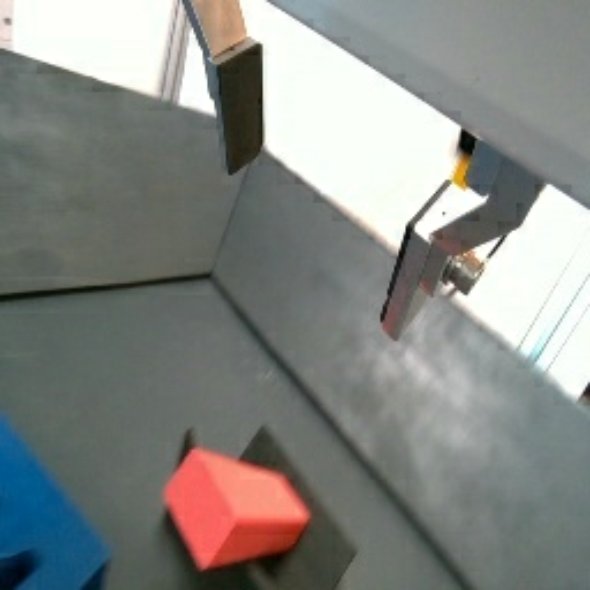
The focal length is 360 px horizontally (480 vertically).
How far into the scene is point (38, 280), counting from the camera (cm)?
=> ~40.0 centimetres
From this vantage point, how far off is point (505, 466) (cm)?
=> ~39.6 centimetres
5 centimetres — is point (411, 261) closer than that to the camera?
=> no
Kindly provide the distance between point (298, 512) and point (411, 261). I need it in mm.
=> ~228 millimetres
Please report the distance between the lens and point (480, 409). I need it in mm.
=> ~424 millimetres
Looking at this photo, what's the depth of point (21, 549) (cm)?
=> ~19.5 centimetres
